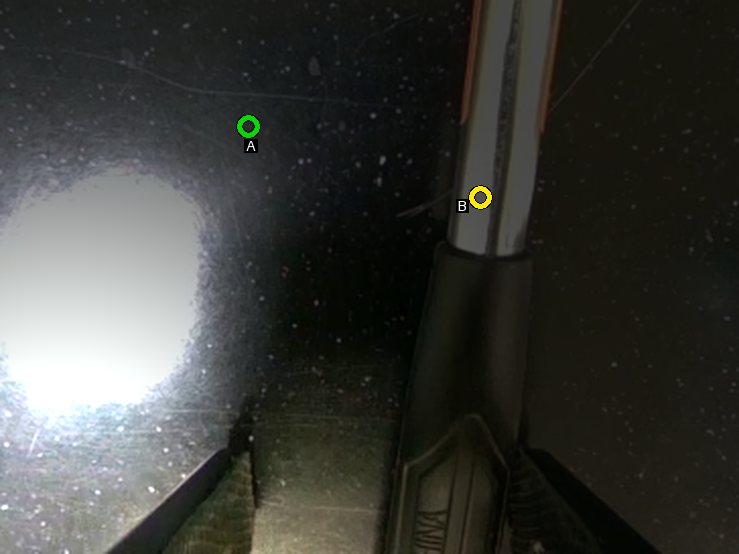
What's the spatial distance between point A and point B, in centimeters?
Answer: 3.1cm.
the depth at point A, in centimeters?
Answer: 8.5cm.
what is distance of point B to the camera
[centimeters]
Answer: 8.1cm.
